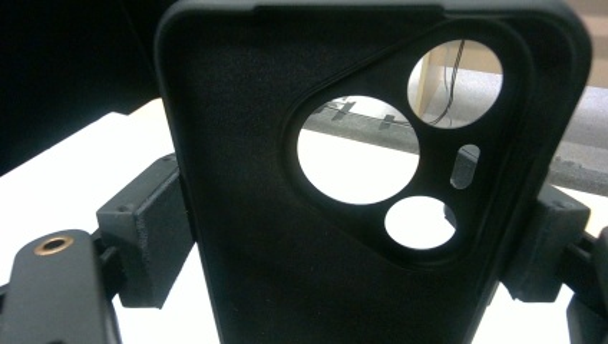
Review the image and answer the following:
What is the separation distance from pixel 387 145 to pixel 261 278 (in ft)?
4.687

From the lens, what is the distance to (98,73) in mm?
1221

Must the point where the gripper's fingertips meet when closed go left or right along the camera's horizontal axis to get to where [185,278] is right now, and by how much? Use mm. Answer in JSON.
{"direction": "left", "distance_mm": 129}

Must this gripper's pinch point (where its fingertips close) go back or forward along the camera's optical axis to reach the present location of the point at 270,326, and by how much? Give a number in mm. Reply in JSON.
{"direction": "back", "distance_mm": 24}

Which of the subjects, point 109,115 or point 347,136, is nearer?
point 109,115

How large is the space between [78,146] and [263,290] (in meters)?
0.573

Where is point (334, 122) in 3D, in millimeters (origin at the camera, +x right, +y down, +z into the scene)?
(163, -256, 1627)

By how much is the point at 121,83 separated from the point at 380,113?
4.015ft

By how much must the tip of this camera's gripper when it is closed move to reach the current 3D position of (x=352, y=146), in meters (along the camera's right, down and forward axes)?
(0.065, -0.044, 0.365)

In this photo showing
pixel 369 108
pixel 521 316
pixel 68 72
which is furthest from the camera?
pixel 369 108

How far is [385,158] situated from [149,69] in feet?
4.309

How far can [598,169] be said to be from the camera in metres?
1.226

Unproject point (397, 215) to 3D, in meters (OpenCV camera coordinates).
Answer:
(0.105, 0.049, 0.347)

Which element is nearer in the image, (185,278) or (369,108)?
(185,278)

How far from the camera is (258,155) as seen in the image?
6.8 cm

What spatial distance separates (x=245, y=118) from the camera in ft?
0.213

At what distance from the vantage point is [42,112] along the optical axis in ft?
3.605

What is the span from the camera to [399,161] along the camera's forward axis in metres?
0.441

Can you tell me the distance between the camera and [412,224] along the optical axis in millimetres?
336

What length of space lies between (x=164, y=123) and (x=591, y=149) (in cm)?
165.2

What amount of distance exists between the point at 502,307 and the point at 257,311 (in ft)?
0.878

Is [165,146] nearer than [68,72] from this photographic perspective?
Yes

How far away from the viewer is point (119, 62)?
1272mm

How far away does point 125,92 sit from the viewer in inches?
52.56

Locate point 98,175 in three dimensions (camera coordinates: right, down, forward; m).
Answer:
(-0.303, 0.006, 0.457)

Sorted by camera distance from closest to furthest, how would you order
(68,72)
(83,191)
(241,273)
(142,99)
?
(241,273), (83,191), (68,72), (142,99)

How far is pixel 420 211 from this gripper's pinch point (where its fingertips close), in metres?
0.268
